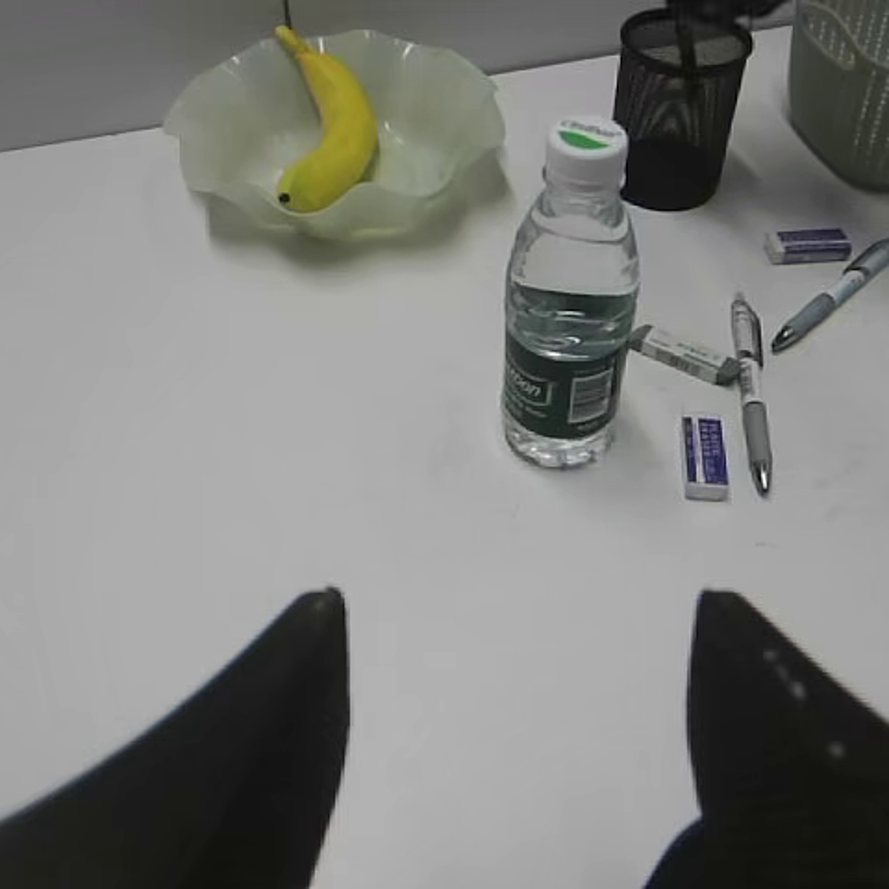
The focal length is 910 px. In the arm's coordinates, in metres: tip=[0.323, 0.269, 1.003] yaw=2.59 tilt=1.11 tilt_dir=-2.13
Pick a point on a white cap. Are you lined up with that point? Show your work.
White cap: pixel (584, 147)
Going straight down, the gripper lands: below the image
Error right in the image ≈ 0.030 m
Error up in the image ≈ 0.250 m
Image right, in the arm's axes = (cos(yaw), sin(yaw)) = (cos(2.59), sin(2.59)) = (-0.852, 0.524)
Image up, in the arm's axes = (-sin(yaw), cos(yaw)) = (-0.524, -0.852)
Move = error right × image right + error up × image up = 0.030 × (-0.852, 0.524) + 0.250 × (-0.524, -0.852) = (-0.157, -0.197) m
Target = tip + move = (0.323, 0.269) + (-0.157, -0.197) = (0.166, 0.072) m
Length of the move = √((-0.157)² + (-0.197)²) = 0.252 m
Lined up (within 0.02 m)? 0.252 ≥ 0.02, so no
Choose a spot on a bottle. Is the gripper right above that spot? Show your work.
Bottle: pixel (573, 282)
Going straight down, the gripper lands: below the image
Error right in the image ≈ 0.030 m
Error up in the image ≈ 0.236 m
Image right, in the arm's axes = (cos(yaw), sin(yaw)) = (cos(2.59), sin(2.59)) = (-0.852, 0.524)
Image up, in the arm's axes = (-sin(yaw), cos(yaw)) = (-0.524, -0.852)
Move = error right × image right + error up × image up = 0.030 × (-0.852, 0.524) + 0.236 × (-0.524, -0.852) = (-0.149, -0.185) m
Target = tip + move = (0.323, 0.269) + (-0.149, -0.185) = (0.174, 0.084) m
Length of the move = √((-0.149)² + (-0.185)²) = 0.238 m
Lined up (within 0.02 m)? 0.238 ≥ 0.02, so no
